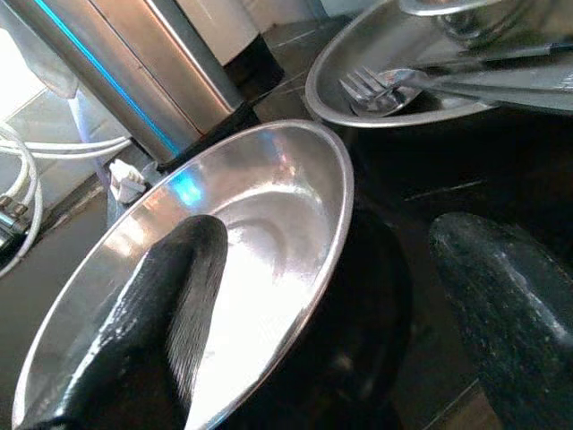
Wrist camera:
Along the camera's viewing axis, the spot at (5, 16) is 321 millimeters out.
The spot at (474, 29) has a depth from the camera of 167 millimeters.
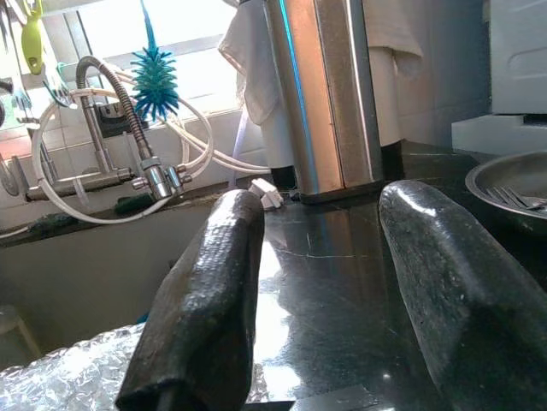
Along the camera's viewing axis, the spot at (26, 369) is 181 millimeters out.
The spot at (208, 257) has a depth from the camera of 62 millimeters.
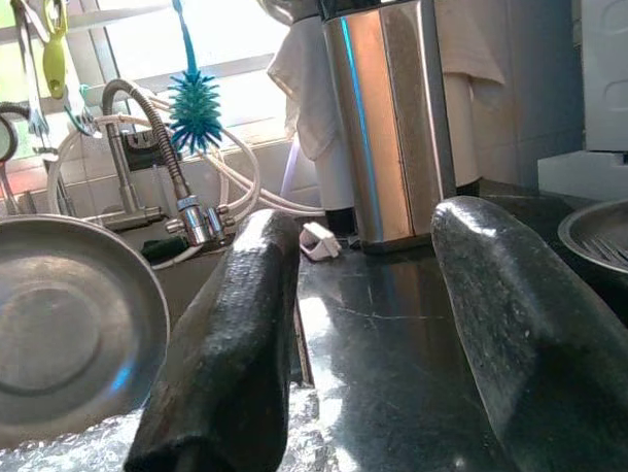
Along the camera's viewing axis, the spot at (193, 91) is 450 millimeters out.
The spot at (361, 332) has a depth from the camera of 278 millimeters.
